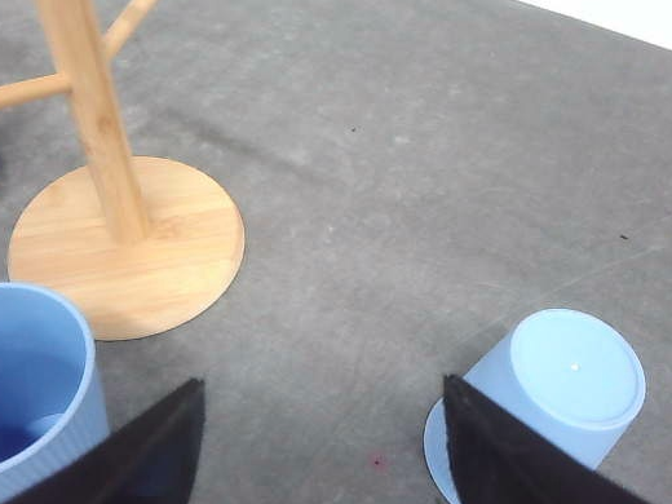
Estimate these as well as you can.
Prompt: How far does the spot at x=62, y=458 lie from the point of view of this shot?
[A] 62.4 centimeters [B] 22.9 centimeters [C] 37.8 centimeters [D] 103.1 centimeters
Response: [B] 22.9 centimeters

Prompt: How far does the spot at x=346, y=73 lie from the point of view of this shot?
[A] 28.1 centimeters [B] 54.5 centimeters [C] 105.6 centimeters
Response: [B] 54.5 centimeters

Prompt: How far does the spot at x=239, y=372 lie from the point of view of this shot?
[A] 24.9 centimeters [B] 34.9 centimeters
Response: [B] 34.9 centimeters

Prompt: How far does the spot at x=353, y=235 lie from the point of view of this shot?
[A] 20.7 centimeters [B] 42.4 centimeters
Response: [B] 42.4 centimeters

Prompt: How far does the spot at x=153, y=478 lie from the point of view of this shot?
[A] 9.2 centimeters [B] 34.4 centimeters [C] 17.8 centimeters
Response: [A] 9.2 centimeters

